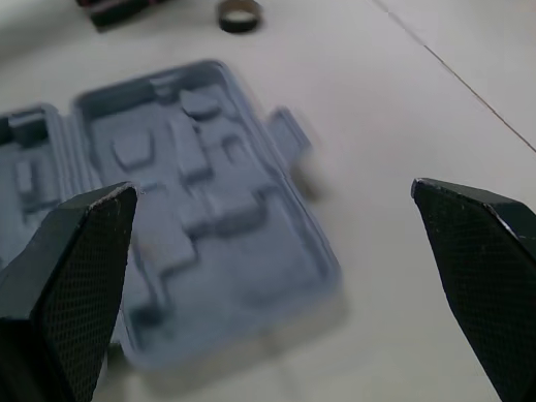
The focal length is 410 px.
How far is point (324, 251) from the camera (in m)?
0.22
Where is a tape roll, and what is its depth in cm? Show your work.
Position in the image: (238, 11)
Endpoints: (217, 14), (261, 14)
Size in the image = 261 - 217 = 44 px
Real size ≈ 4.1 cm
Distance = focal length × real size / size in the image = 410 × 4.1 / 44 = 38.2 cm
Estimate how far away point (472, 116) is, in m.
0.30
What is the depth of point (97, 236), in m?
0.08
